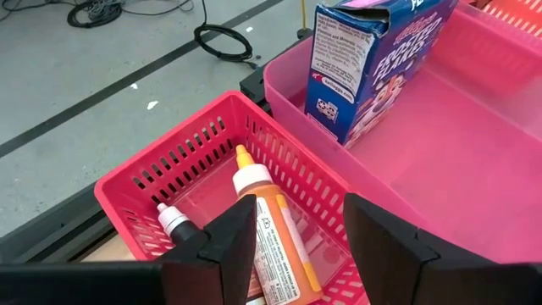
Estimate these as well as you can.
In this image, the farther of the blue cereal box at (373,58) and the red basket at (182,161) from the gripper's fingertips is the red basket.
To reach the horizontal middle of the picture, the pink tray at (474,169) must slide left.
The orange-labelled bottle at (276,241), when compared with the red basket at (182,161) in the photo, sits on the right.
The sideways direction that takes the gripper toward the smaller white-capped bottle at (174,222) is left.
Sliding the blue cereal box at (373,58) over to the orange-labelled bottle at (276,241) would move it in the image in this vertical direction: down.
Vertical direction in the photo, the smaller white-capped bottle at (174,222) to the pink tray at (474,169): up.
